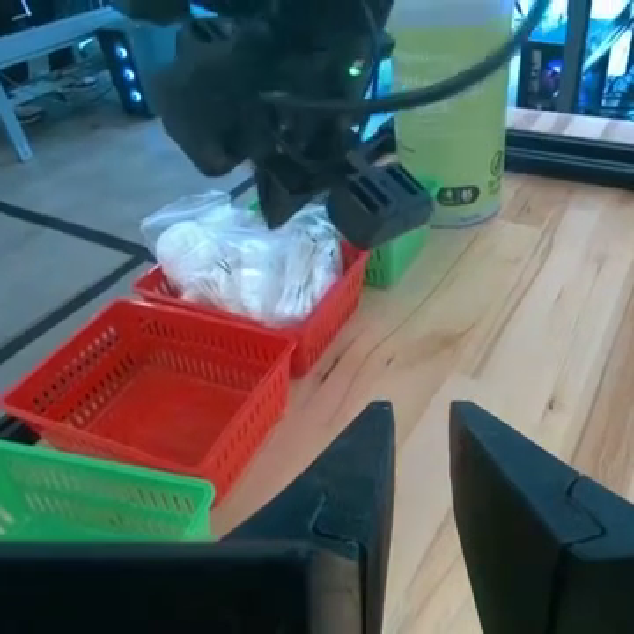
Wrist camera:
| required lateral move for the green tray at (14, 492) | Left. |
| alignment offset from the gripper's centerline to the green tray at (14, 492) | Left: 8.6 inches, down: 5.8 inches. |
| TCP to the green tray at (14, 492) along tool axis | 6.9 inches. |
